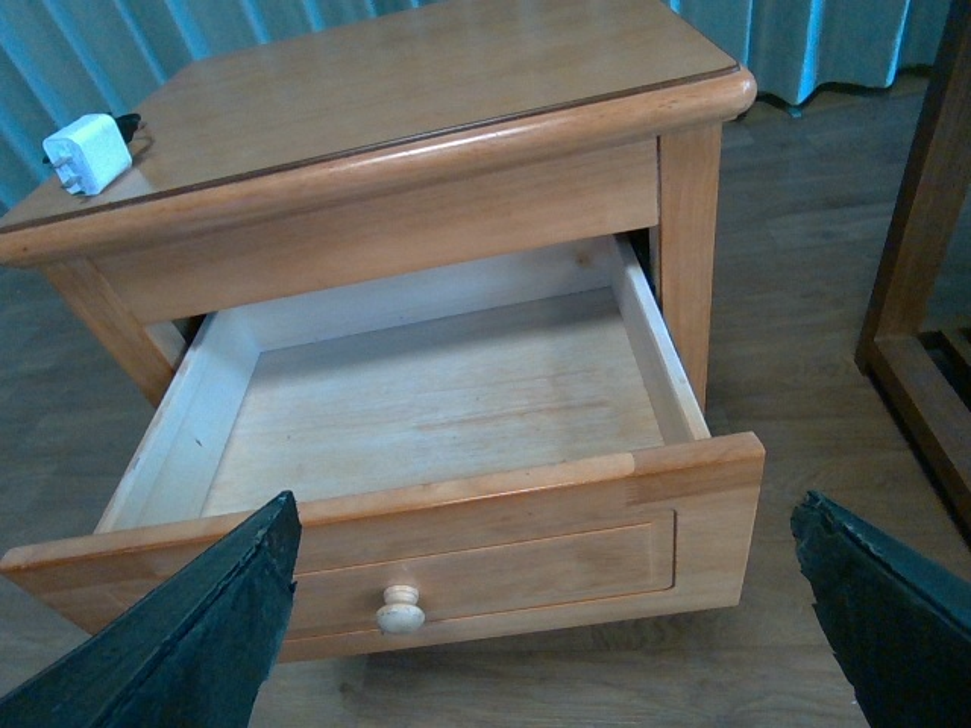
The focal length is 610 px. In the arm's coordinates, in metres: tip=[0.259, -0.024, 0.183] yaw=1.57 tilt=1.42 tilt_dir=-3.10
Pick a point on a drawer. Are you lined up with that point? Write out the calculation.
Drawer: pixel (531, 555)
Going straight down, the gripper lands: below the picture
Gap right in the picture ≈ -0.026 m
Gap up in the picture ≈ 0.113 m
Picture right, in the arm's axes = (cos(yaw), sin(yaw)) = (cos(1.57), sin(1.57)) = (0.001, 1.000)
Picture up, in the arm's axes = (-sin(yaw), cos(yaw)) = (-1.000, 0.001)
Move = gap right × picture right + gap up × picture up = -0.026 × (0.001, 1.000) + 0.113 × (-1.000, 0.001) = (-0.113, -0.026) m
New position = tip + move = (0.259, -0.024) + (-0.113, -0.026) = (0.146, -0.050) m
Distance to move = √((-0.113)² + (-0.026)²) = 0.116 m
Lined up (within 0.02 m)? 0.116 ≥ 0.02, so no
